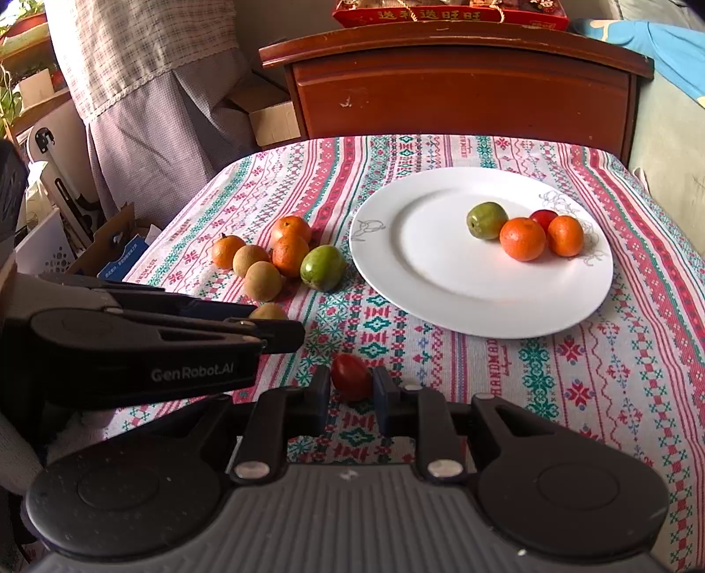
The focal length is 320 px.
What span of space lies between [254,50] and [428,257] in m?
0.791

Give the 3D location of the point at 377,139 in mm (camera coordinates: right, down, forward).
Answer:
(36, -190, 365)

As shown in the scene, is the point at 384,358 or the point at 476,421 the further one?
the point at 384,358

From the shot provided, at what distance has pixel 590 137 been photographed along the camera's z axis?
0.964 ft

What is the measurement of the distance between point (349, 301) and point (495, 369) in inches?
4.00

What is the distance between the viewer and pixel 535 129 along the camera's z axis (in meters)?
0.316

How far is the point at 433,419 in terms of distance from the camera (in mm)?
78

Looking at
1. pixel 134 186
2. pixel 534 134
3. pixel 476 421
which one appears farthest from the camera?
pixel 134 186

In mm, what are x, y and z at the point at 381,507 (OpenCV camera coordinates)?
(6, 36, 47)

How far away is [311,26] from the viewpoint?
590mm

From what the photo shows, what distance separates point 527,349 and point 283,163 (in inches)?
14.02

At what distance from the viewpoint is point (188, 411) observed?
0.082 metres

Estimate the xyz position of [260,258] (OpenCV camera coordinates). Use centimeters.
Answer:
(-6.6, -2.9, 24.3)

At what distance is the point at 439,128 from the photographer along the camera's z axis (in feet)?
1.160

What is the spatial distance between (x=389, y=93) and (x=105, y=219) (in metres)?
0.724

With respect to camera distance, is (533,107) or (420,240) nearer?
(420,240)

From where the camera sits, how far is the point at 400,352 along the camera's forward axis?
7.17 inches

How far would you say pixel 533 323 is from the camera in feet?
0.538

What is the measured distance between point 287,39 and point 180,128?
41.0 centimetres

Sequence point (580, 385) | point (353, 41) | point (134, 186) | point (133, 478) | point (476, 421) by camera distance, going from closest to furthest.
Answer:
1. point (133, 478)
2. point (476, 421)
3. point (580, 385)
4. point (353, 41)
5. point (134, 186)

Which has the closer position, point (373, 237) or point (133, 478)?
point (133, 478)

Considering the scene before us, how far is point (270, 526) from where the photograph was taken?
0.042 meters

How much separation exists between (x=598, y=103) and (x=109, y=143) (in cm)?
78.6
